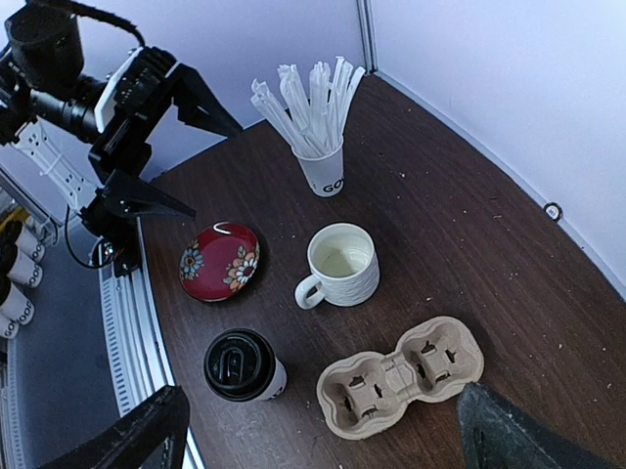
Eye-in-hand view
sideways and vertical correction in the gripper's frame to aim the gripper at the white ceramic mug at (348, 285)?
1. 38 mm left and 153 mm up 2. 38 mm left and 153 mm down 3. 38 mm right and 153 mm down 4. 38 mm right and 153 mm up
3
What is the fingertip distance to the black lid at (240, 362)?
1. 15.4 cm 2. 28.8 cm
2
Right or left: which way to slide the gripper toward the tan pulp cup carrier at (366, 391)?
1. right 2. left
1
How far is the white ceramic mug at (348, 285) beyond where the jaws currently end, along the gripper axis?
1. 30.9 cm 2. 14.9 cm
1
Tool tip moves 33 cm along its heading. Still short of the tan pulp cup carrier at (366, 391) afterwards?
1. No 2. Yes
1
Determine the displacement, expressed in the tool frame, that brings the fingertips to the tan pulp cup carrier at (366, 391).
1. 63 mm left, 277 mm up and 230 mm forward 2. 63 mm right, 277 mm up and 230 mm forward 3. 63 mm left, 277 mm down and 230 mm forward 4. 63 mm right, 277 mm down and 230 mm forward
4
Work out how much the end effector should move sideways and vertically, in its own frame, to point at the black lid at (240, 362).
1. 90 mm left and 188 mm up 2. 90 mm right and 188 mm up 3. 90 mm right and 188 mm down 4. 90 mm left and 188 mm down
4
